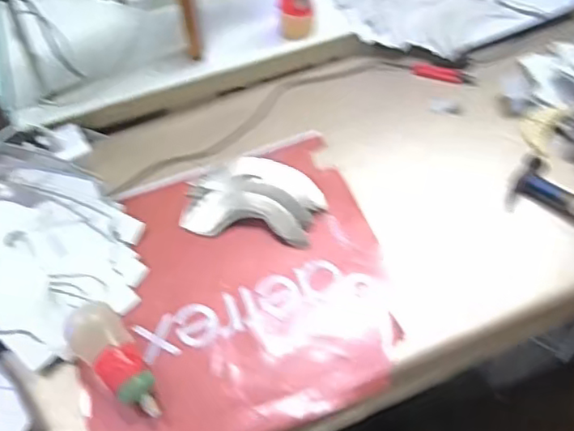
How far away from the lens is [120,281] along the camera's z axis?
2.619 feet

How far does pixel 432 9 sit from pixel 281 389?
688 mm

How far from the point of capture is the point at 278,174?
0.891 metres

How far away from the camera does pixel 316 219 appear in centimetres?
83.6

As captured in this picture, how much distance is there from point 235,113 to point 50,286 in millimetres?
396

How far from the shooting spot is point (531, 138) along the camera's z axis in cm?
89.5

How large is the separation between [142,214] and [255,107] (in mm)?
268

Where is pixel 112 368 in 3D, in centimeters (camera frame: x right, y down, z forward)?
(-19.6, 17.1, 68.0)

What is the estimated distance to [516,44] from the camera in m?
1.020

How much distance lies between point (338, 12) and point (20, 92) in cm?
54.6

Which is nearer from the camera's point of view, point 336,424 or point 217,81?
point 336,424

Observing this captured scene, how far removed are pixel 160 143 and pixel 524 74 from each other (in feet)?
1.929

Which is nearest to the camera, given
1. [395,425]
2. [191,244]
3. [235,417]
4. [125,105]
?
[235,417]

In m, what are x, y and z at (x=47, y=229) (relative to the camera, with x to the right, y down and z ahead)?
(-0.321, 0.019, 0.813)

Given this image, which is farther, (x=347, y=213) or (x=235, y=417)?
(x=347, y=213)

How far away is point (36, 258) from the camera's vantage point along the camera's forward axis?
0.799 metres

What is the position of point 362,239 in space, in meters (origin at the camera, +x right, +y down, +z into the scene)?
(0.103, 0.033, 0.830)

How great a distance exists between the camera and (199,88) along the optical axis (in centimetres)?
100.6

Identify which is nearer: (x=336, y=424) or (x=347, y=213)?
(x=336, y=424)

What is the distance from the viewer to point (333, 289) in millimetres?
789

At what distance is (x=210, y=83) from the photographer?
3.318 ft

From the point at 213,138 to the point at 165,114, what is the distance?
0.098 meters

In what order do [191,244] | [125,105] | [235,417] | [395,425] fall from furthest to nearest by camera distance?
[395,425] > [125,105] > [191,244] > [235,417]
